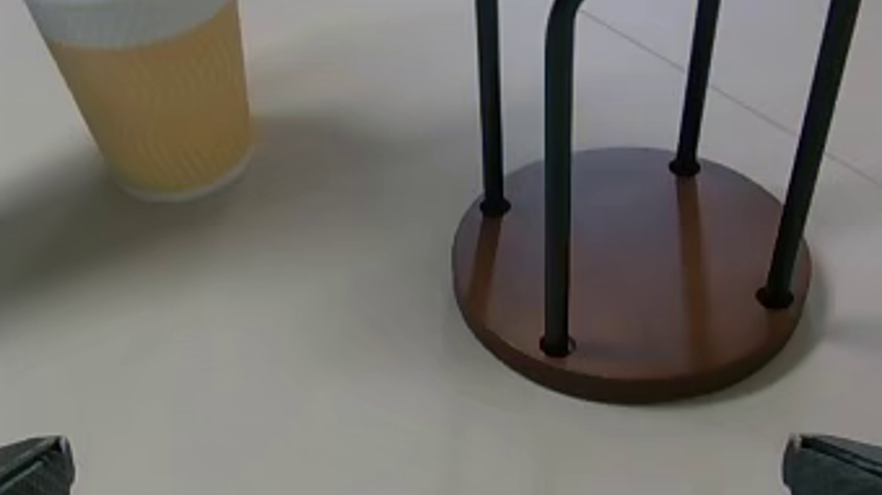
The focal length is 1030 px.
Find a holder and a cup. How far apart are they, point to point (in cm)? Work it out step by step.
Holder: pixel (662, 234), depth ≈ 30.7 cm
Cup: pixel (133, 6), depth ≈ 31.2 cm
Difference in the image plane ≈ 17.5 cm
Depth difference = 31.2 - 30.7 = 0.5 cm
Straight-line distance = √(difference in the image plane² + depth difference²) = √(17.5² + 0.5²) = 17.5 cm
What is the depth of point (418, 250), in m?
0.327
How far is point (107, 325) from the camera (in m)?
0.329
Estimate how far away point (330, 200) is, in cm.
35.3
